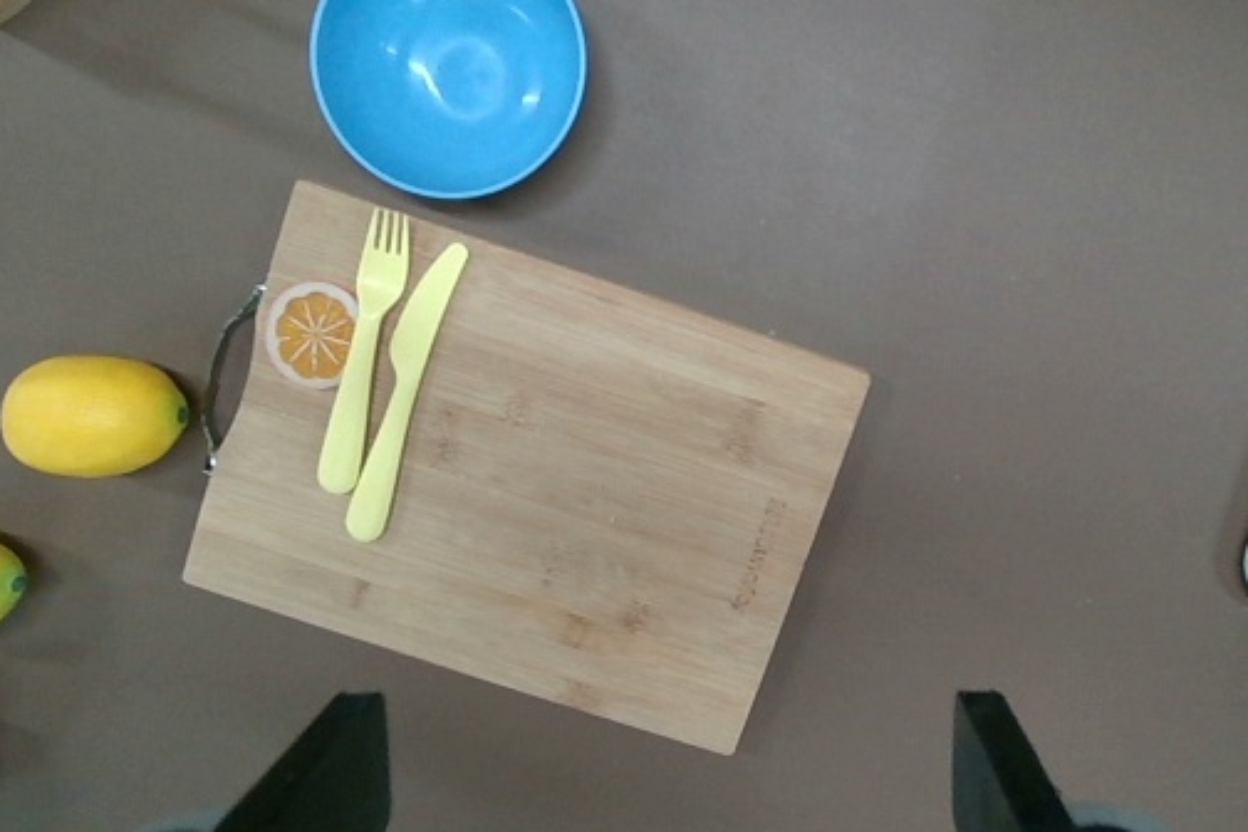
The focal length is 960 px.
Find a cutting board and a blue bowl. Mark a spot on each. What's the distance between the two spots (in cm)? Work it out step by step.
Cutting board: at (622, 456), depth ≈ 53.6 cm
Blue bowl: at (446, 55), depth ≈ 51.1 cm
Difference in the image plane ≈ 23.5 cm
Depth difference = 53.6 - 51.1 = 2.5 cm
Straight-line distance = √(difference in the image plane² + depth difference²) = √(23.5² + 2.5²) = 23.6 cm
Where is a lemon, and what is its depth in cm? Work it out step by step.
Location: (78, 414)
Edges: (95, 355), (95, 476)
Apparent span = 476 - 355 = 121 px
Actual span ≈ 6.3 cm
Depth = focal length × actual span / apparent span = 960 × 6.3 / 121 = 50.0 cm
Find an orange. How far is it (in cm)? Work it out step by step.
Location: (310, 325)
Edges: (295, 383), (320, 282)
Apparent span = √((320 - 295)² + (383 - 282)²) = 104 px
Actual span ≈ 5.8 cm
Depth = focal length × actual span / apparent span = 960 × 5.8 / 104 = 53.5 cm
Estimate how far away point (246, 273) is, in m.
0.534
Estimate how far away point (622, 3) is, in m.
0.524
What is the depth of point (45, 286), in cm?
53.3
